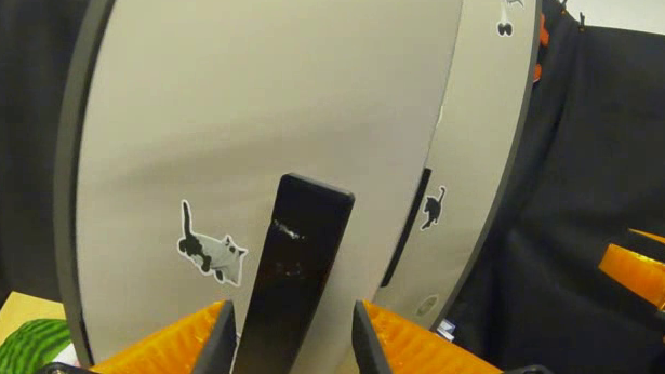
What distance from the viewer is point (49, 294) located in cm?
57.8

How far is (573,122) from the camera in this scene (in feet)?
2.283

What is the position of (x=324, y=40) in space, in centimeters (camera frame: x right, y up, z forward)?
(-0.2, 7.7, 14.8)

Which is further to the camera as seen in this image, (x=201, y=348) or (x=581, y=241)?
(x=581, y=241)

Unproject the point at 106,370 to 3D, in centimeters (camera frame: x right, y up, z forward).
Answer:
(-6.7, -6.8, 7.6)

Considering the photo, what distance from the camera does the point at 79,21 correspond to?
0.428 m

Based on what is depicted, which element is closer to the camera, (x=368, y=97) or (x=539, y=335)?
(x=368, y=97)

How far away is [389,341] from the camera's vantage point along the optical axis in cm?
11.4

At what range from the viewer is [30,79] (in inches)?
16.52

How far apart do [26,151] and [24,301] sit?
39.9 cm

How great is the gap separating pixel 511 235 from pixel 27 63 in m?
1.130

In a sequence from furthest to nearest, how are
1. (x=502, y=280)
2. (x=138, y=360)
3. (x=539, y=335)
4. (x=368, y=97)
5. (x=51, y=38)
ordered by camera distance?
(x=502, y=280)
(x=539, y=335)
(x=51, y=38)
(x=368, y=97)
(x=138, y=360)

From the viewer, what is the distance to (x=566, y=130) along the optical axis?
0.719 metres

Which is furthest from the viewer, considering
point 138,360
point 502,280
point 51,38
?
point 502,280

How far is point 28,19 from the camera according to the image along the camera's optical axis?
366 mm

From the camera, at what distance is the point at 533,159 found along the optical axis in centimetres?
73.6

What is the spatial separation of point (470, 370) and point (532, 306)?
73.6 centimetres

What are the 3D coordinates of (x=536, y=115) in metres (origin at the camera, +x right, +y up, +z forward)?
(0.497, 0.180, 0.714)

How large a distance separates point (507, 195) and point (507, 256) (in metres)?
0.180

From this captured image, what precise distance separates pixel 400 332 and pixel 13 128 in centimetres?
71.7

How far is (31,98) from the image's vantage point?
0.436m

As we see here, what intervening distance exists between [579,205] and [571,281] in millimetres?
186

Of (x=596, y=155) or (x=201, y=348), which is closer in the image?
(x=201, y=348)
